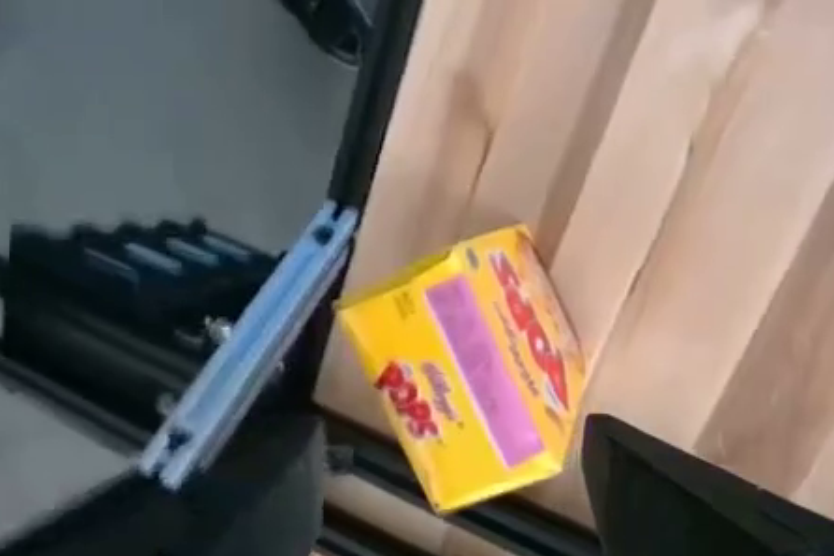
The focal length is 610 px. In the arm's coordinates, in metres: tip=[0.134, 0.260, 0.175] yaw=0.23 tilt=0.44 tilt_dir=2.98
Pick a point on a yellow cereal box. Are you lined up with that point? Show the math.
Yellow cereal box: at (468, 365)
Spot straight below the gripper: (581, 306)
Offset right in the image ≈ -0.016 m
Offset up in the image ≈ 0.000 m
Image right, in the arm's axes = (cos(yaw), sin(yaw)) = (cos(0.23), sin(0.23)) = (0.974, 0.228)
Image up, in the arm's axes = (-sin(yaw), cos(yaw)) = (-0.228, 0.974)
Move = offset right · image right + offset up · image up = -0.016 · (0.974, 0.228) + 0.000 · (-0.228, 0.974) = (-0.016, -0.004) m
New position = tip + move = (0.134, 0.260) + (-0.016, -0.004) = (0.118, 0.256) m
Length of the move = √((-0.016)² + (-0.004)²) = 0.016 m
Lined up (within 0.02 m)? 0.016 < 0.02, so yes
